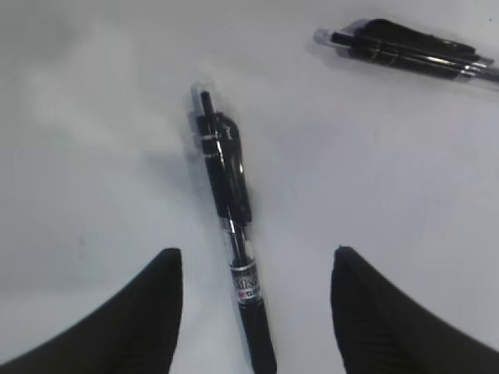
What advance is still needed to bring the fingertips level with the black pen at (385, 43)? Tell me briefly. Answer: Approx. 5.4 centimetres.
to reach the black pen at (385, 43) do the jaws go right? True or false? Answer: true
How much do I need to move up or down, in my own frame, to center the gripper on the black pen at (385, 43)? Tell me briefly. Answer: Moving 6.7 centimetres up aligns it.
